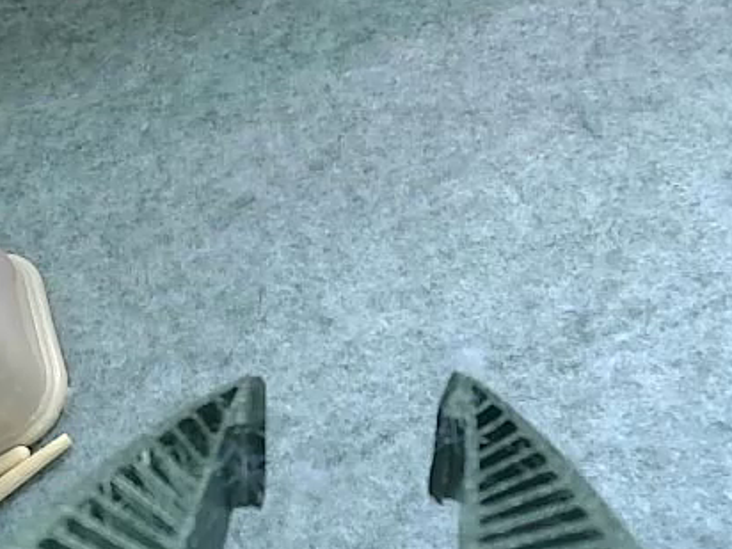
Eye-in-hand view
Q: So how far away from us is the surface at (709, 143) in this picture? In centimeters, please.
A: I'd estimate 27.0 cm.
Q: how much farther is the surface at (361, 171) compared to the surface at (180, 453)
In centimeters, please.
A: The surface at (361, 171) is 17.1 cm farther back.
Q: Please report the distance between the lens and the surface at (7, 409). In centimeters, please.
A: 22.7 cm.
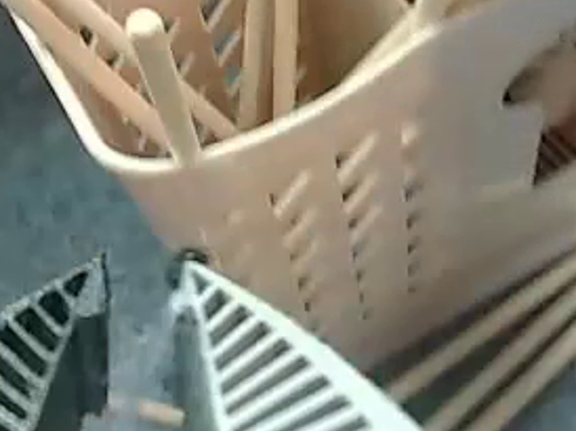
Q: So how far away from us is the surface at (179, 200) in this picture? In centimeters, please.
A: I'd estimate 18.3 cm.
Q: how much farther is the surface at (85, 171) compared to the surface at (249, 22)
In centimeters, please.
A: The surface at (85, 171) is 12.2 cm farther back.
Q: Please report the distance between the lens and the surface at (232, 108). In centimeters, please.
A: 27.4 cm.
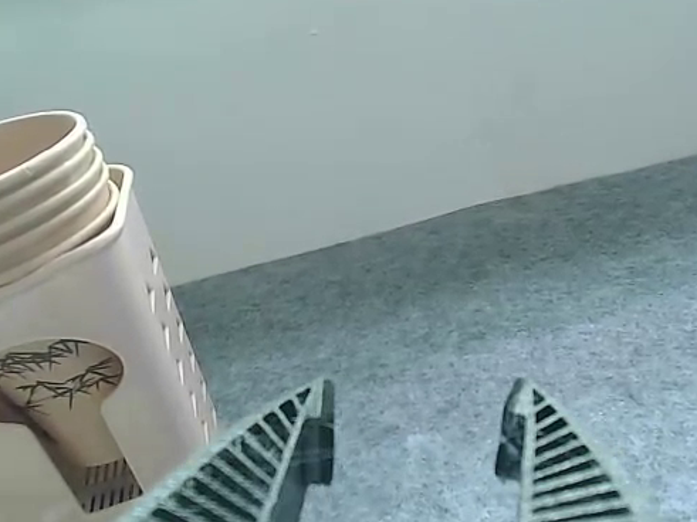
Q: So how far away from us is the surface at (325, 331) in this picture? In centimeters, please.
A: I'd estimate 40.6 cm.
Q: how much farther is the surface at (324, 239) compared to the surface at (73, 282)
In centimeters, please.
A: The surface at (324, 239) is 30.7 cm farther back.
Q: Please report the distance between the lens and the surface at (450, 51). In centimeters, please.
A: 45.2 cm.
